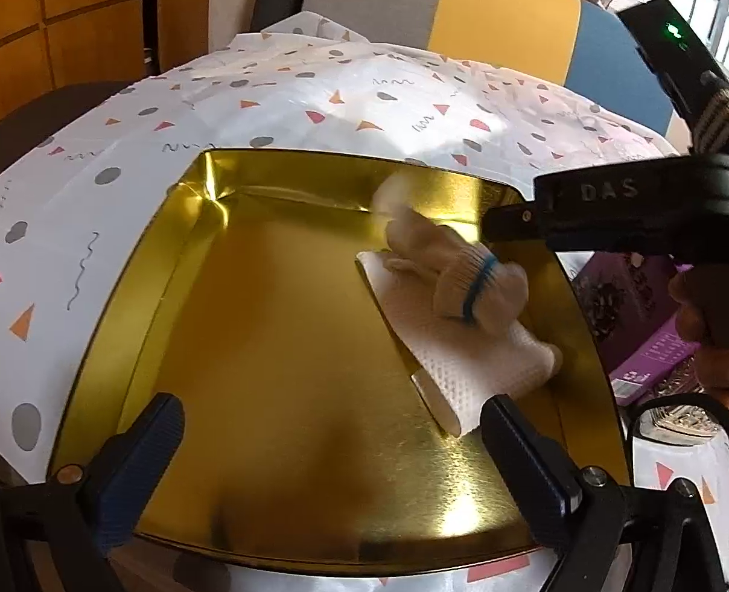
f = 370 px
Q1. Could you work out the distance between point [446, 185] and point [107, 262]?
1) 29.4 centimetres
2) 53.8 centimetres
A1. 1

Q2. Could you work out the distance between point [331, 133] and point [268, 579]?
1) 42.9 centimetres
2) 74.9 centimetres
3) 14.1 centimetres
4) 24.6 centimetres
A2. 1

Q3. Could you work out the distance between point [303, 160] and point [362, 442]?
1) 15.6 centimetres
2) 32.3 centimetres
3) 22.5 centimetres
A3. 3

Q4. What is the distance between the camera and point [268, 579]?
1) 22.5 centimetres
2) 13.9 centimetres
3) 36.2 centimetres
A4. 2

